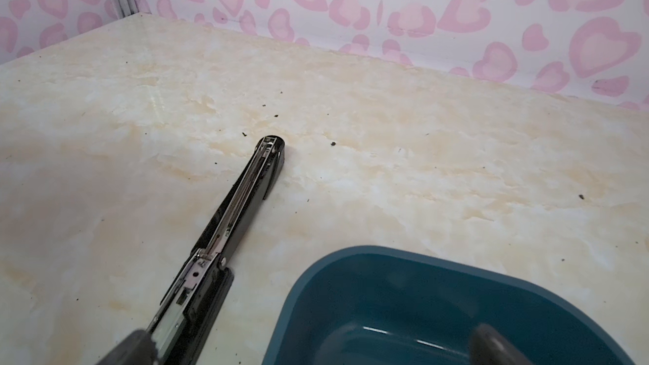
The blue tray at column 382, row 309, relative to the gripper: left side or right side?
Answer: Right for the blue tray.
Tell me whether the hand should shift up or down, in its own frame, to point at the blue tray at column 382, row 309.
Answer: Go down.
